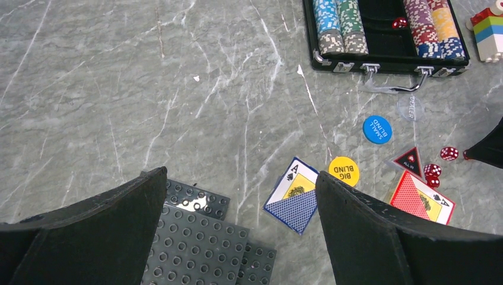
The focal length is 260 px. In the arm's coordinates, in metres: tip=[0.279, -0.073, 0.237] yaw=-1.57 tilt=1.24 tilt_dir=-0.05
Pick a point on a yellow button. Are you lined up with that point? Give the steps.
Yellow button: at (343, 168)
Where the gripper would land, going straight down: (224, 210)
Offset right in the picture ≈ 0.181 m
Offset up in the picture ≈ 0.068 m
Picture right, in the arm's axes = (cos(yaw), sin(yaw)) = (cos(-1.57), sin(-1.57)) = (0.001, -1.000)
Picture up, in the arm's axes = (-sin(yaw), cos(yaw)) = (1.000, 0.001)
Move = offset right × picture right + offset up × picture up = 0.181 × (0.001, -1.000) + 0.068 × (1.000, 0.001) = (0.068, -0.181) m
Goal = tip + move = (0.279, -0.073) + (0.068, -0.181) = (0.347, -0.254) m
Distance to move = √(0.068² + (-0.181)²) = 0.193 m
Lined up (within 0.02 m)? 0.193 ≥ 0.02, so no
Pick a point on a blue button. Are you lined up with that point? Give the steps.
Blue button: at (378, 132)
Where the gripper would land, going straight down: (224, 210)
Offset right in the picture ≈ 0.250 m
Offset up in the picture ≈ 0.134 m
Picture right, in the arm's axes = (cos(yaw), sin(yaw)) = (cos(-1.57), sin(-1.57)) = (0.001, -1.000)
Picture up, in the arm's axes = (-sin(yaw), cos(yaw)) = (1.000, 0.001)
Move = offset right × picture right + offset up × picture up = 0.250 × (0.001, -1.000) + 0.134 × (1.000, 0.001) = (0.134, -0.250) m
Goal = tip + move = (0.279, -0.073) + (0.134, -0.250) = (0.413, -0.323) m
Distance to move = √(0.134² + (-0.250)²) = 0.284 m
Lined up (within 0.02 m)? 0.284 ≥ 0.02, so no
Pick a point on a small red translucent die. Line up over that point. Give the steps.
Small red translucent die: at (432, 168)
Where the gripper would land, going straight down: (224, 210)
Offset right in the picture ≈ 0.328 m
Offset up in the picture ≈ 0.072 m
Picture right, in the arm's axes = (cos(yaw), sin(yaw)) = (cos(-1.57), sin(-1.57)) = (0.001, -1.000)
Picture up, in the arm's axes = (-sin(yaw), cos(yaw)) = (1.000, 0.001)
Move = offset right × picture right + offset up × picture up = 0.328 × (0.001, -1.000) + 0.072 × (1.000, 0.001) = (0.072, -0.328) m
Goal = tip + move = (0.279, -0.073) + (0.072, -0.328) = (0.351, -0.401) m
Distance to move = √(0.072² + (-0.328)²) = 0.336 m
Lined up already (within 0.02 m)? 0.336 ≥ 0.02, so no
